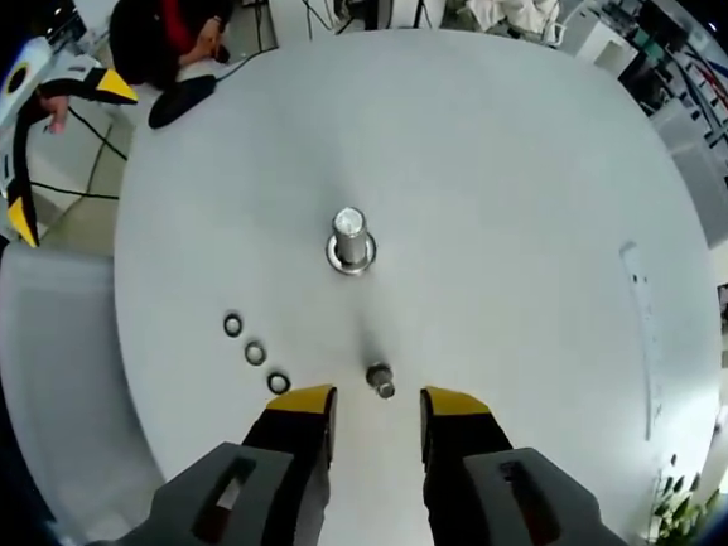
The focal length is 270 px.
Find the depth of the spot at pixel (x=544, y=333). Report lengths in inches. Somewhere near 7.7 inches.
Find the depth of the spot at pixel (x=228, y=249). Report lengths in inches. Somewhere near 8.4 inches.
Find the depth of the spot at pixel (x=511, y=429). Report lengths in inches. Somewhere near 7.0 inches.
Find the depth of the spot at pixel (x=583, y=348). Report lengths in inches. Somewhere near 7.6 inches.
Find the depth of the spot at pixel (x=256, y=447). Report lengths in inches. Somewhere near 2.5 inches.
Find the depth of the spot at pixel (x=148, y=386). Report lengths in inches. Somewhere near 7.1 inches.
